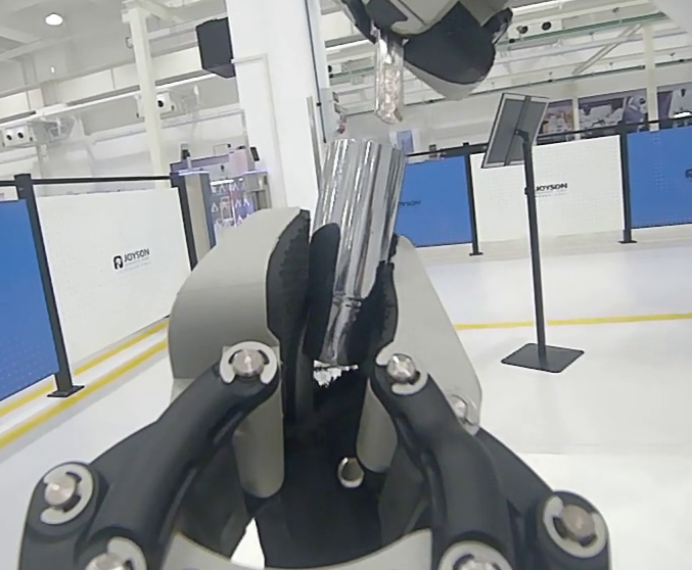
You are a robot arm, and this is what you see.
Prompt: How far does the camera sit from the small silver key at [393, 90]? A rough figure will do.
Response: 12 cm.

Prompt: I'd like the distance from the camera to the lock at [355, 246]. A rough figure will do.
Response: 11 cm.

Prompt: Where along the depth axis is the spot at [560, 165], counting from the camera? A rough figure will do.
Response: 484 cm.

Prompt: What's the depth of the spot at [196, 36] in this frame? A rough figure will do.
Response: 497 cm.

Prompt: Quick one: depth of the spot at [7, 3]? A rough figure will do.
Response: 485 cm.

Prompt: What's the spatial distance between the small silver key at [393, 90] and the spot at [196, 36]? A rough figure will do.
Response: 575 cm.

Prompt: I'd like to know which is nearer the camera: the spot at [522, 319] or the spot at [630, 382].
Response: The spot at [630, 382].

